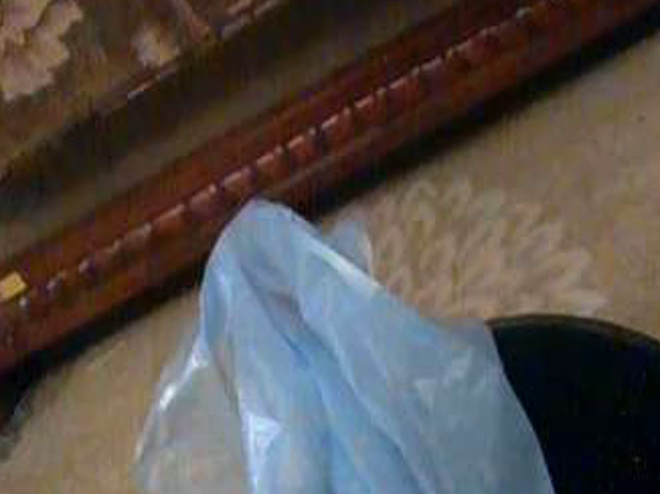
Check if point x=337, y=195 is closer to camera than point x=262, y=136. Format: JSON -> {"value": false}
Check if point x=144, y=355 is closer to camera than point x=229, y=41. Format: JSON -> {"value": false}
Check if point x=84, y=389 is closer to camera than point x=652, y=140. Format: JSON -> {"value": false}
What's the distance from my viewpoint to point x=73, y=254, in inches? Format: JSON -> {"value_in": 29.7}
How far is point x=84, y=389 from point x=73, y=254, in inches? Format: JSON -> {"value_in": 6.6}
